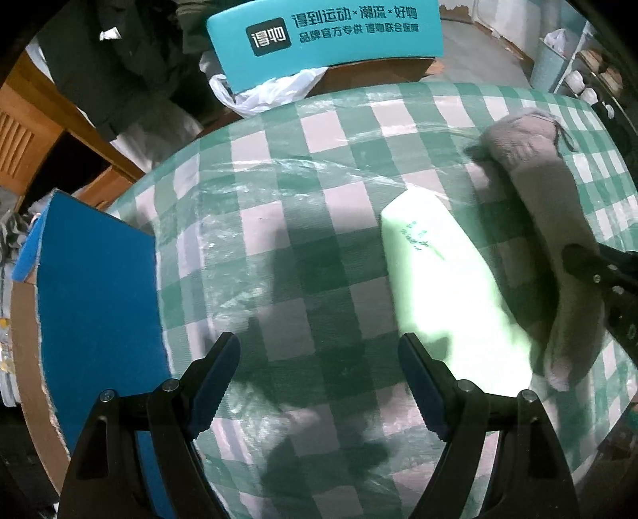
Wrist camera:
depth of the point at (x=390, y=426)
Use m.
around 0.131 meters
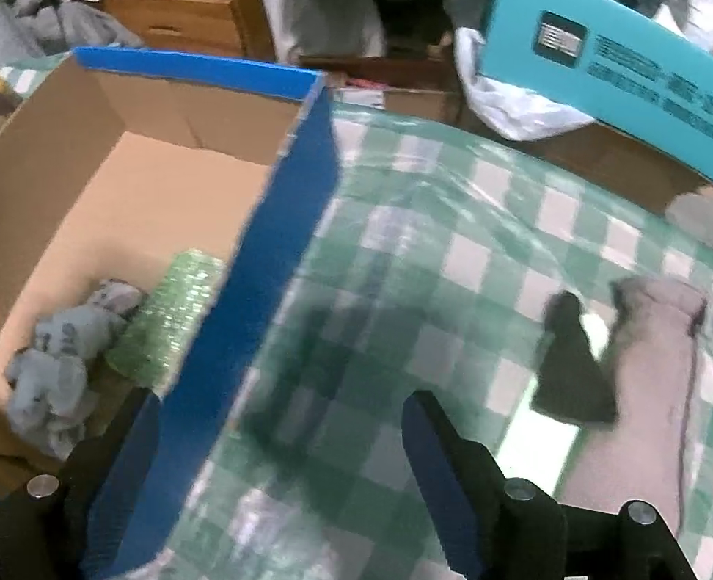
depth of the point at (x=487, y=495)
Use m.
around 0.079 meters
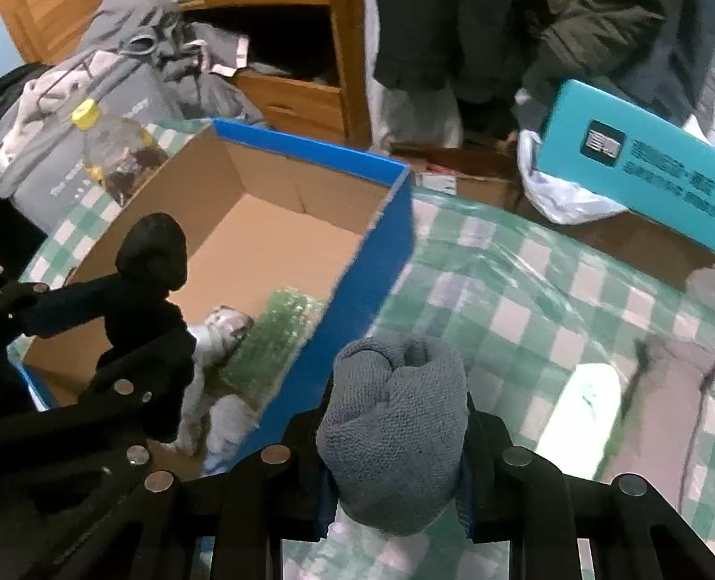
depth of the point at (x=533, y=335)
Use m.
around 0.311 meters
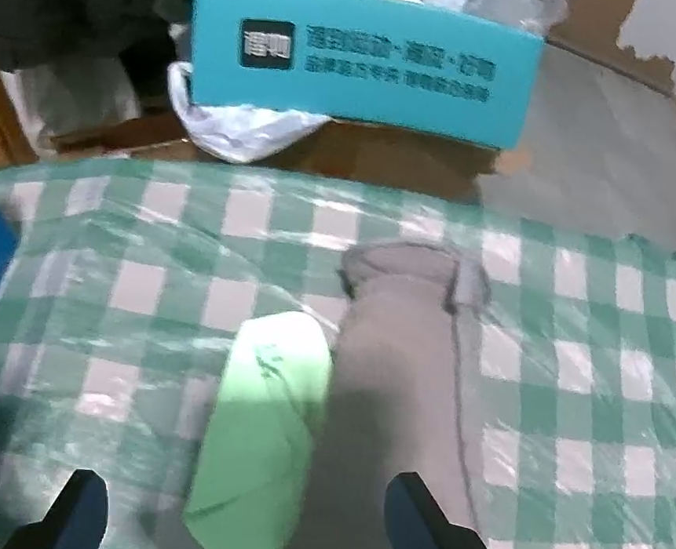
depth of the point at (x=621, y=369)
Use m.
around 0.313 meters
